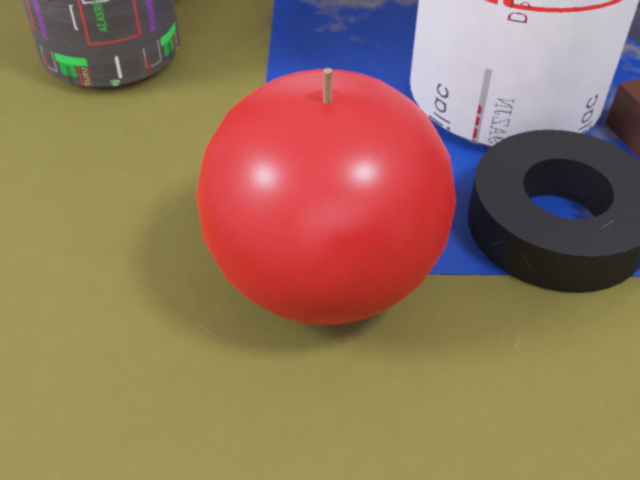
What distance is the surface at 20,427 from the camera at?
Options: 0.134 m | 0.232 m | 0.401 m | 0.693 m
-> 0.232 m
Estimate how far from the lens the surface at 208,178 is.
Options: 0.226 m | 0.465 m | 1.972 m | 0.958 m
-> 0.226 m
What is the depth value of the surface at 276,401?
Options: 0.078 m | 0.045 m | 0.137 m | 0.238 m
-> 0.238 m
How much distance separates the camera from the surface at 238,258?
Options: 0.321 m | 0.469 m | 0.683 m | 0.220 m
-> 0.220 m
